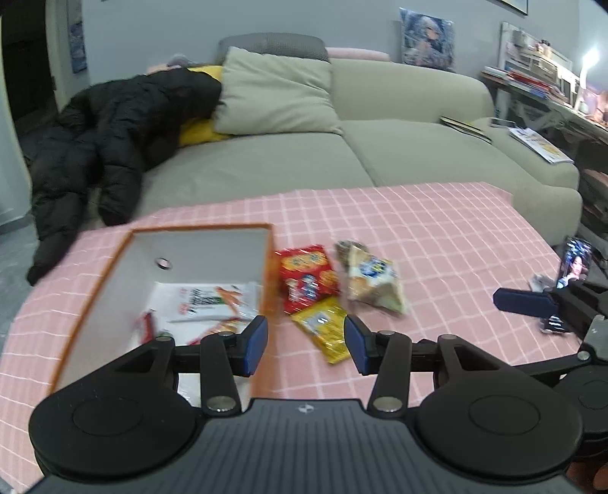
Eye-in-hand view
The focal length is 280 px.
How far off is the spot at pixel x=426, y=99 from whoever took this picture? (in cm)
~114.3 cm.
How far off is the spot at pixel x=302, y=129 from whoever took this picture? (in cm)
~91.8 cm.
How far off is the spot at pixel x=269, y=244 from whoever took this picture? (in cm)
~32.4 cm.
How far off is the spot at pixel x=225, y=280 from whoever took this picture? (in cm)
~42.3 cm.
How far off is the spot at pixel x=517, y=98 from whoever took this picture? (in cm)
~111.3 cm.
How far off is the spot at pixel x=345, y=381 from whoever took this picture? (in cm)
~31.3 cm.
